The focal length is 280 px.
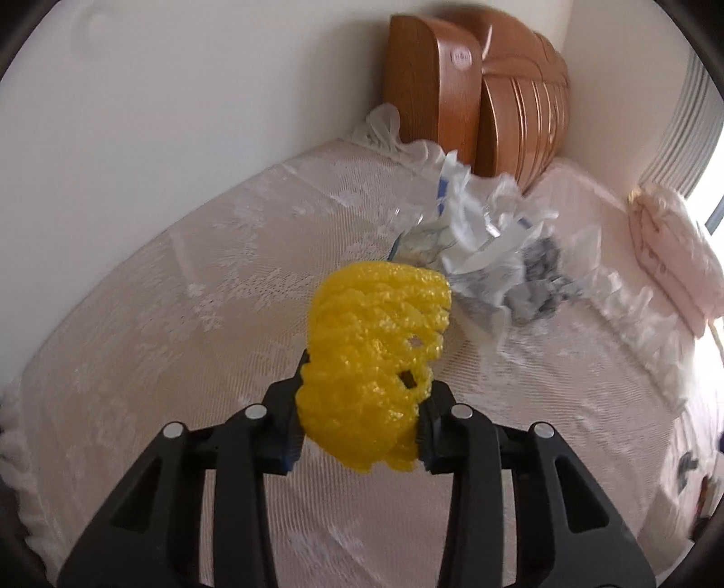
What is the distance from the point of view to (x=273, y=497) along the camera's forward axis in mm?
127

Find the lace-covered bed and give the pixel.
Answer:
(181, 362)

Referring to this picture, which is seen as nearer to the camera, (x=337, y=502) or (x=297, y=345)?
(x=337, y=502)

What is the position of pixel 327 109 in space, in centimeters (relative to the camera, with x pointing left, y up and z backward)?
(3.8, 24.2, -30.3)

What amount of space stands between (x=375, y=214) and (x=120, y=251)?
277mm

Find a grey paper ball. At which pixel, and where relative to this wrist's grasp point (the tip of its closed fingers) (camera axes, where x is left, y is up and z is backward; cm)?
(539, 281), offset (-13.6, 4.5, -4.5)

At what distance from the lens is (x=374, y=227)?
0.813 feet

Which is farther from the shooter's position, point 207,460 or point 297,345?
point 297,345

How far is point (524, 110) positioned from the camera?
16.88 inches

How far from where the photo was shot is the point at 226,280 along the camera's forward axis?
21.2cm

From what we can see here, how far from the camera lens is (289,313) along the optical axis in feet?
0.647

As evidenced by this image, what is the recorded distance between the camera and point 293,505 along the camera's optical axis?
0.126 metres

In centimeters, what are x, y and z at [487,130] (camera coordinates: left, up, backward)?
(-21.5, 27.4, -36.5)

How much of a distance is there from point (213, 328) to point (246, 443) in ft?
0.485

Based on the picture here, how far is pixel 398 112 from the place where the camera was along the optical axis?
0.317m

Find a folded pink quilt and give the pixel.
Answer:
[670,258]

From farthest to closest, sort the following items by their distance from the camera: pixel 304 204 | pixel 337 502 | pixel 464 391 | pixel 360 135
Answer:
pixel 360 135 > pixel 304 204 > pixel 464 391 > pixel 337 502

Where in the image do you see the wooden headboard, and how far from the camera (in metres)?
[475, 95], 0.312 metres

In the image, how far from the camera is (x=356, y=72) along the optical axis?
28.4cm

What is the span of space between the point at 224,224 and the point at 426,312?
238 millimetres

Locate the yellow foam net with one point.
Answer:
(376,362)

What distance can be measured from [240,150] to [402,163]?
0.193m
